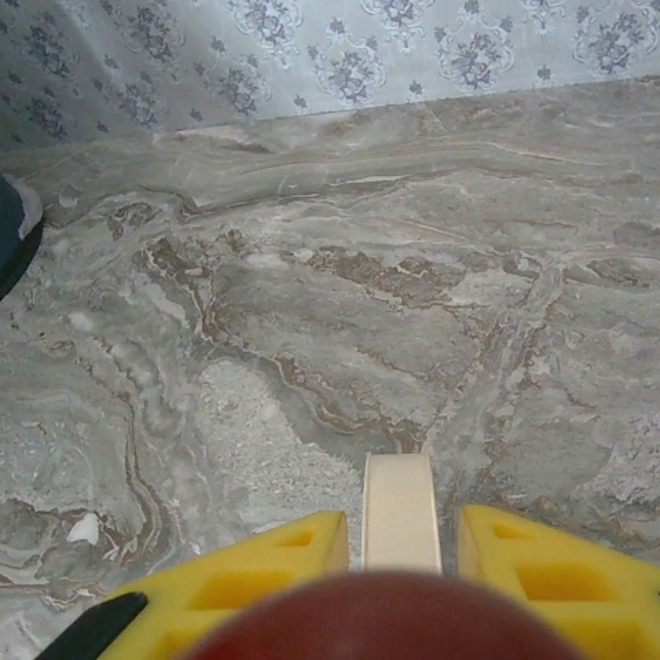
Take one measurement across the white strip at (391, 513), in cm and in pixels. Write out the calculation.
True size ≈ 2.1 cm
Endpoints: (363, 513), (435, 513)
Apparent size = 435 - 363 = 72 px
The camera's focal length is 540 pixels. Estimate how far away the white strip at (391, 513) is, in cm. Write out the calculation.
Distance from the camera = focal length · true size / apparent size = 540 · 2.1 / 72 = 15.8 cm
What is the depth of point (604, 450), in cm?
28.5
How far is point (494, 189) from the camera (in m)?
0.419
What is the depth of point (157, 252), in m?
0.458
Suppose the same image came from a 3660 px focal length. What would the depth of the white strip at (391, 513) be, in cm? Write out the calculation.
Distance from the camera = focal length · true size / apparent size = 3660 · 2.1 / 72 = 106.8 cm
